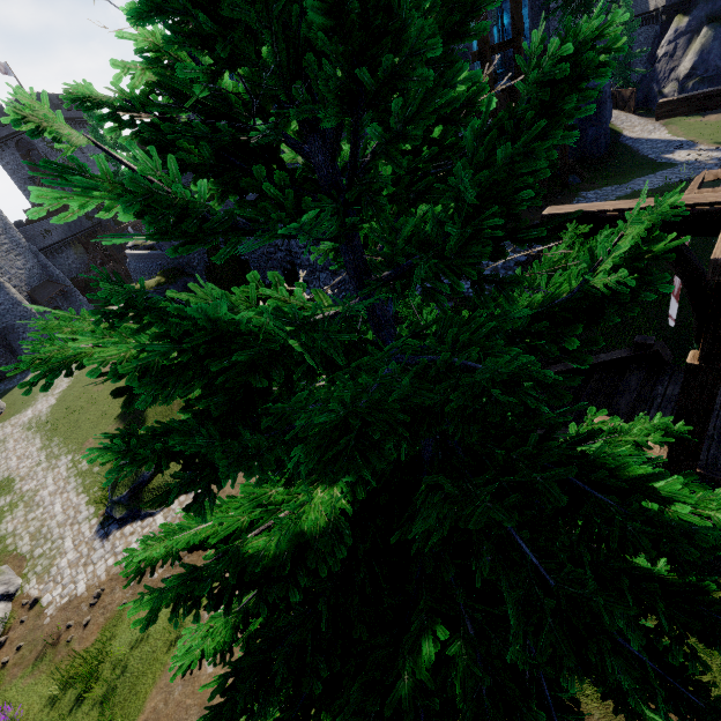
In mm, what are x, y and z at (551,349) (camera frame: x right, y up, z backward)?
(1229, 72, -2380)

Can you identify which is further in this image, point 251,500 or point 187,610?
point 251,500

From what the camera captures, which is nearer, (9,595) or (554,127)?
(554,127)

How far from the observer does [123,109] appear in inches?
89.6

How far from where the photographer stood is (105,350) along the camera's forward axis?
1913 millimetres

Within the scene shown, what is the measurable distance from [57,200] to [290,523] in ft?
7.10

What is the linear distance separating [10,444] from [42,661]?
678 inches

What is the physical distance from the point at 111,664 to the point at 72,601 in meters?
3.88

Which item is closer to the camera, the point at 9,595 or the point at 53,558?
the point at 9,595

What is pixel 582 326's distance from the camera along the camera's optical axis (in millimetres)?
2516

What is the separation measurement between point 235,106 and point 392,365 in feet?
6.35

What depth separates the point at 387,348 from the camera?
6.09 ft

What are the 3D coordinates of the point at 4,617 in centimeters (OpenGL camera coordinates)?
(-1146, -826, -1194)

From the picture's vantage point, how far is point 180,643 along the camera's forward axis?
2798mm

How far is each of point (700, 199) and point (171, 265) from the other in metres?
33.4

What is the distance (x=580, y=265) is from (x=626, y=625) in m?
2.81

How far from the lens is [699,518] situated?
8.40ft

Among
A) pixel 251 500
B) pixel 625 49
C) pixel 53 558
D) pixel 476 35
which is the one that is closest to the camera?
pixel 625 49

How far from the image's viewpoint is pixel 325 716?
353 centimetres

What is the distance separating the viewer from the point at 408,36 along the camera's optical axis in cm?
165

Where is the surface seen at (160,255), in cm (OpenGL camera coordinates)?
(-1770, 925, -3251)

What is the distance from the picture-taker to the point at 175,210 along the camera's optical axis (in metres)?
1.65

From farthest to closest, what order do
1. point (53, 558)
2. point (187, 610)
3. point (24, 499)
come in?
point (24, 499)
point (53, 558)
point (187, 610)
